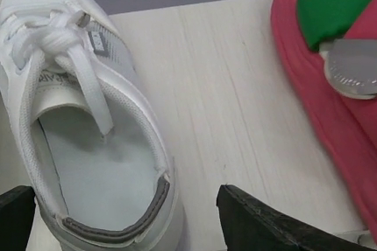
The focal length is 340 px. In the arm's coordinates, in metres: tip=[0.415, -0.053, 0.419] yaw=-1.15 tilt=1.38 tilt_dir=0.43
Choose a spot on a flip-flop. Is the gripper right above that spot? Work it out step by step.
Flip-flop: pixel (356, 70)
Going straight down, the gripper lands at: (128, 206)
Error right in the image ≈ 0.118 m
Error up in the image ≈ 0.065 m
Image right, in the arm's axes = (cos(yaw), sin(yaw)) = (cos(-1.15), sin(-1.15)) = (0.408, -0.913)
Image up, in the arm's axes = (-sin(yaw), cos(yaw)) = (0.913, 0.408)
Move = error right × image right + error up × image up = 0.118 × (0.408, -0.913) + 0.065 × (0.913, 0.408) = (0.107, -0.081) m
Goal = tip + move = (0.415, -0.053) + (0.107, -0.081) = (0.522, -0.134) m
Distance to move = √(0.107² + (-0.081)²) = 0.134 m
Lined up (within 0.02 m)? 0.134 ≥ 0.02, so no
